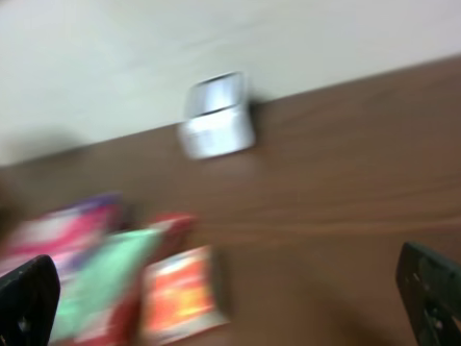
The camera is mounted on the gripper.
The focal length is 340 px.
[request] Please say if the small orange rectangular tissue pack located at (182, 311) is on the left or right of the tool.
[reply] left
[request] Up or down, in the image from the gripper's camera, to point the fingers at the small orange rectangular tissue pack located at (182, 311)?
[reply] down
[request] How far is the small orange rectangular tissue pack located at (182, 311) beyond where the jaws currently end, along the gripper axis? Give it in centimeters.
[reply] 12.5
